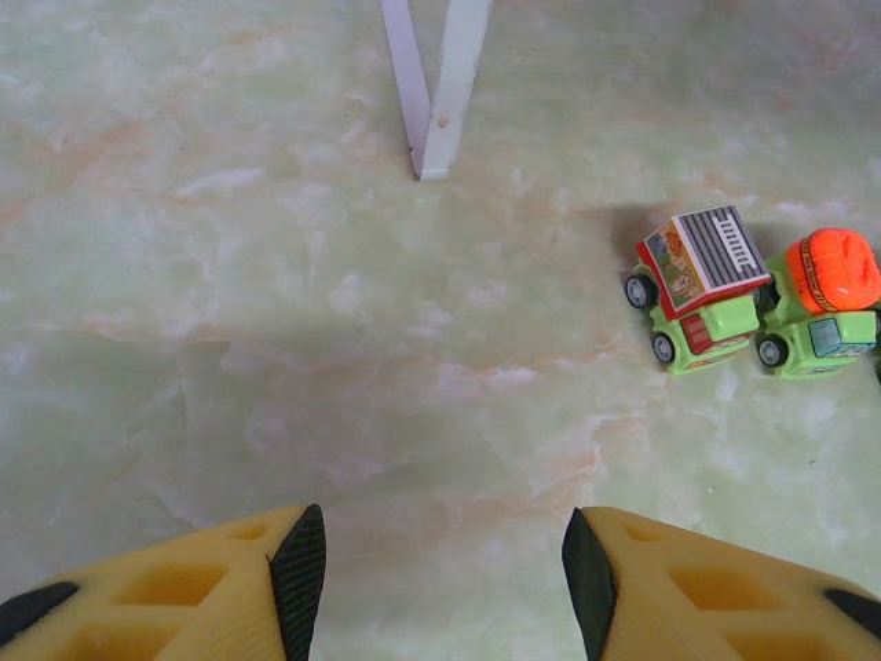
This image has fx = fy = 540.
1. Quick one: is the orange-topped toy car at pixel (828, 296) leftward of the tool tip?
no
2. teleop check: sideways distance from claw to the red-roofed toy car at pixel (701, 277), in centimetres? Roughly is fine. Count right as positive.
8
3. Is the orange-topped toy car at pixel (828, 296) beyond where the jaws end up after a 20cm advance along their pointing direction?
no
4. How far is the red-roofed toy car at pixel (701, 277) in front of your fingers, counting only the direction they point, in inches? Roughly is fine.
4
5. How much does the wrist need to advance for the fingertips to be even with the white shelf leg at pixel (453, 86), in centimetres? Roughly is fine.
11
